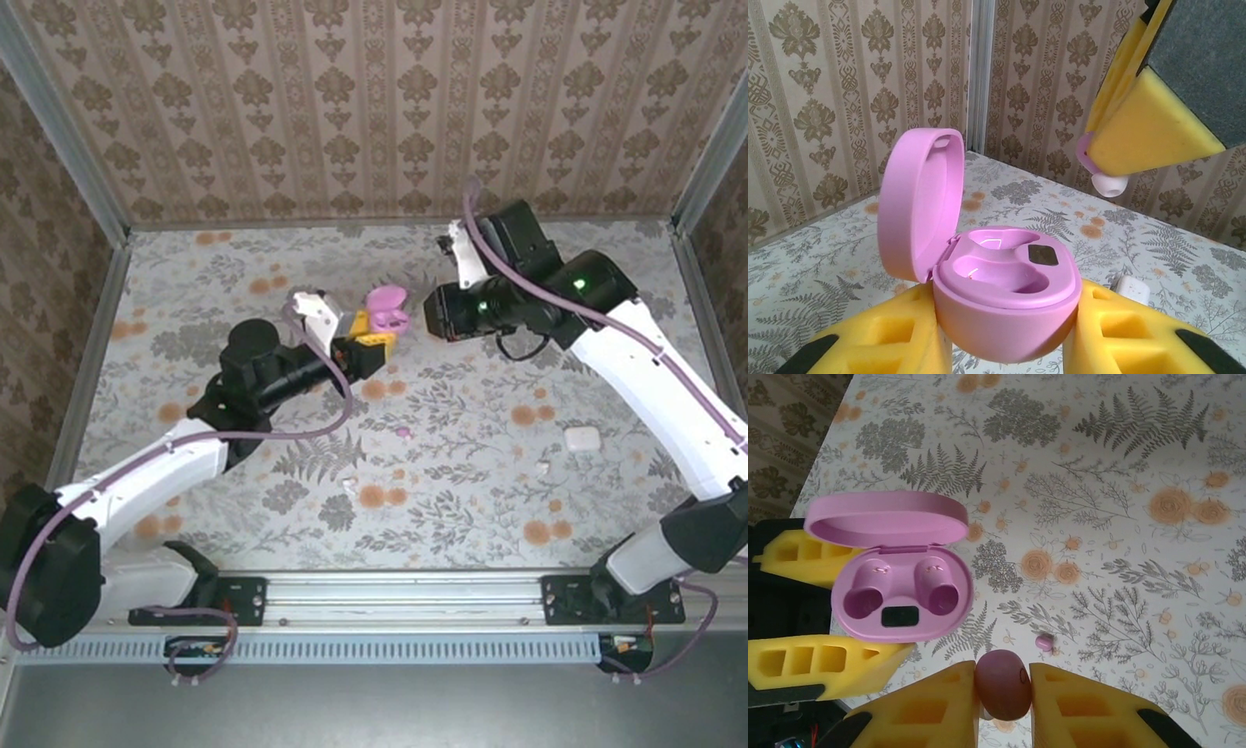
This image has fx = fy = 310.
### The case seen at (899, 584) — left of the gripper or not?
Yes

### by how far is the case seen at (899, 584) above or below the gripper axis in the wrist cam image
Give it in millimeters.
Up by 9 millimeters

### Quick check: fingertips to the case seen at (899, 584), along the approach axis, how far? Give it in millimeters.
41 millimeters

